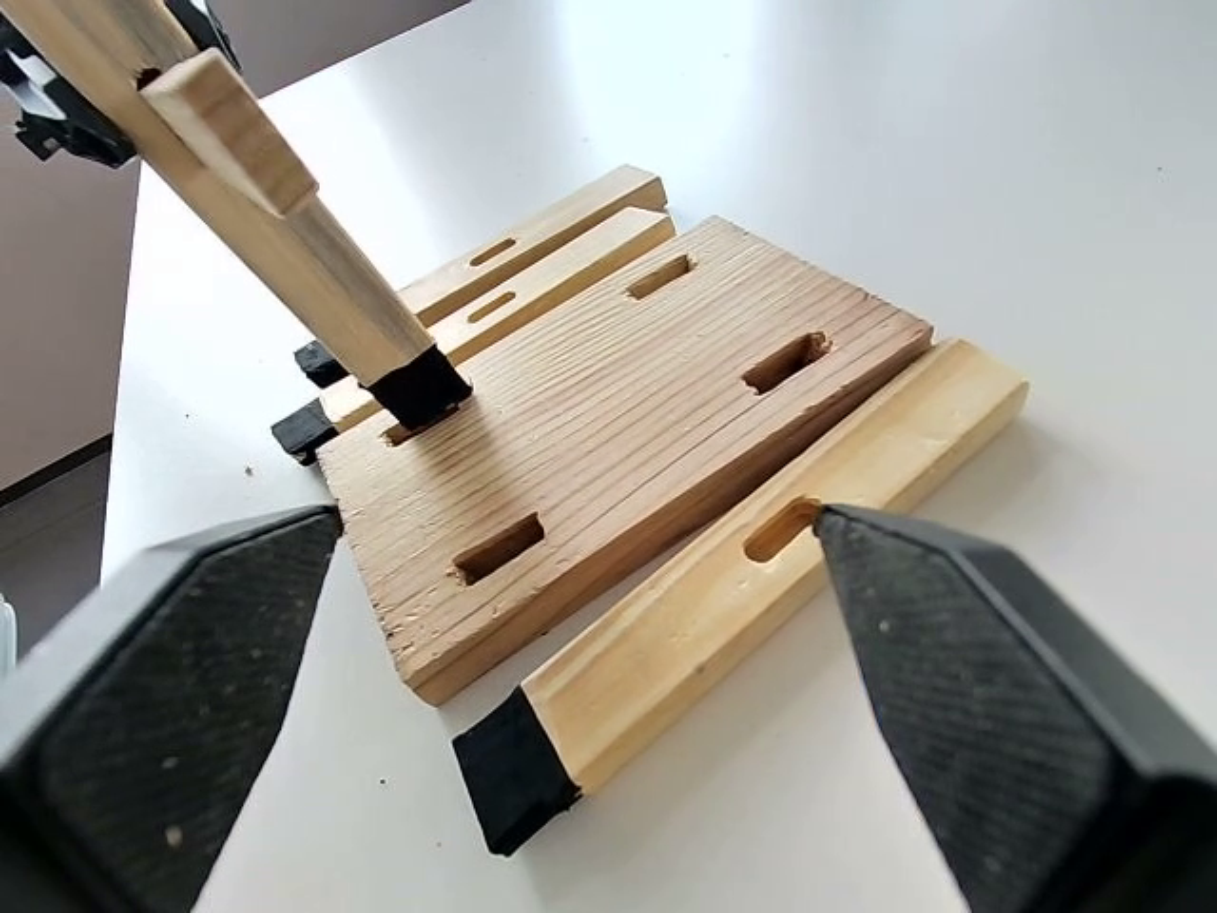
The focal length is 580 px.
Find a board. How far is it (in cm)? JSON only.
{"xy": [639, 407], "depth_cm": 23.4}
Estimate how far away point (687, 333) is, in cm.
25.2
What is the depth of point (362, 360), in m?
0.227
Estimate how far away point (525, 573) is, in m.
0.202
